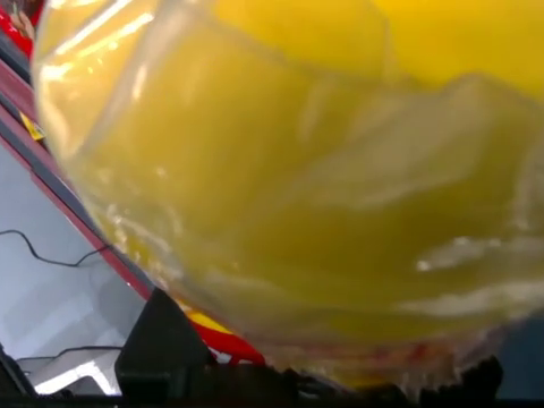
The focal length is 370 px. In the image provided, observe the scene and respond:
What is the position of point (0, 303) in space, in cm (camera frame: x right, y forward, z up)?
(-86.1, 115.0, -31.5)

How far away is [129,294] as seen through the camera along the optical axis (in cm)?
116.5

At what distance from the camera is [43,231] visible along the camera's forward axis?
1.246 metres

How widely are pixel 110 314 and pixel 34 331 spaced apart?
0.772ft

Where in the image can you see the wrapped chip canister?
(347,169)

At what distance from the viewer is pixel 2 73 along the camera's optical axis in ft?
1.244

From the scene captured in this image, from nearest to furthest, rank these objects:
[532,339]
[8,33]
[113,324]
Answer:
[532,339] → [8,33] → [113,324]

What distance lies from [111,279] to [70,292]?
13.4 cm

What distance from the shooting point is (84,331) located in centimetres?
112.3

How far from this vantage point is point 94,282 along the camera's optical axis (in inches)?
46.49

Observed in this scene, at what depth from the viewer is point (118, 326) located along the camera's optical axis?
112.7 centimetres

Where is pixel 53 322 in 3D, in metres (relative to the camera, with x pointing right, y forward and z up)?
(-0.676, 1.132, -0.368)

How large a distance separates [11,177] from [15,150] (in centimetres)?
10.1

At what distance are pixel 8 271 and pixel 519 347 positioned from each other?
139.2cm

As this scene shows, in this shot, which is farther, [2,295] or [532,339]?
[2,295]

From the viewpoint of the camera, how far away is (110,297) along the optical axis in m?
1.162

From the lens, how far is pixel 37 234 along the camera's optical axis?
124.4 centimetres

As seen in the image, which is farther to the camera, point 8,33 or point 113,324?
point 113,324
